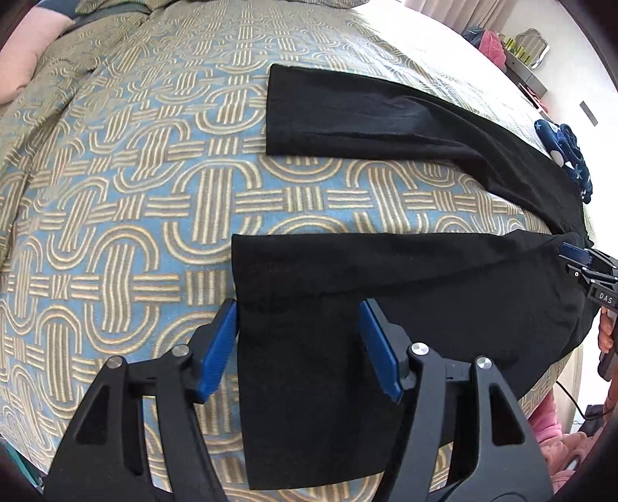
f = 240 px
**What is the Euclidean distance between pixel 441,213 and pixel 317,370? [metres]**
Best guess: 0.157 metres.

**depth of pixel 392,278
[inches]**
Roughly 5.4 inches.

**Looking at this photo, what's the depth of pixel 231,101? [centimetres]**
Somewhere near 19.5 centimetres.

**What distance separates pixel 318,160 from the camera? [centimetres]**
Somewhere near 17.6 centimetres.

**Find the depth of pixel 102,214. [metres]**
Maybe 0.134 metres.

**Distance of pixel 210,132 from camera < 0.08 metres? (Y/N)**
N

